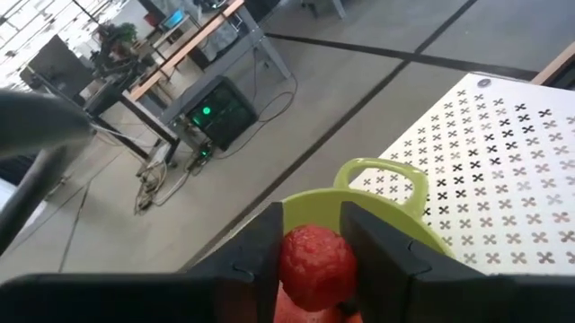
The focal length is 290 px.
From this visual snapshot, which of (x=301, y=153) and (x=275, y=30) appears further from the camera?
(x=275, y=30)

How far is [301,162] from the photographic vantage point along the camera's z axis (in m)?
2.13

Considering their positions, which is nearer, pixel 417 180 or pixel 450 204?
pixel 417 180

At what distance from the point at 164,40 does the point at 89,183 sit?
357.4 cm

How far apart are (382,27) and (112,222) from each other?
3.61 meters

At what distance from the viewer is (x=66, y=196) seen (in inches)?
203.59

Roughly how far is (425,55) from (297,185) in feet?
4.28

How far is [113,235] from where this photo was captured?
315.4 centimetres

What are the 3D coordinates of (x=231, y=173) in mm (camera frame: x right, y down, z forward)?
(-520, 81, 2611)

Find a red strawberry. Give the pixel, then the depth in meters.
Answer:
(312, 265), 0.083 meters

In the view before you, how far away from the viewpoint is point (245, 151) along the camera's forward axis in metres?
2.71

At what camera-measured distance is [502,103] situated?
218 millimetres

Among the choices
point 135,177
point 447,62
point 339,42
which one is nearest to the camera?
point 447,62

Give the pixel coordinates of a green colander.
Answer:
(382, 170)

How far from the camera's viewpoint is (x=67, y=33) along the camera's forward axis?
368.2cm

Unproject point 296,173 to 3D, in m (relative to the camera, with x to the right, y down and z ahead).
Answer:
(0.047, 0.065, 2.088)

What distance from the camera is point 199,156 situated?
3.08m

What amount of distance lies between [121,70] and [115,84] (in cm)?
22.3

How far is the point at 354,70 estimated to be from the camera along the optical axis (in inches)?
98.51
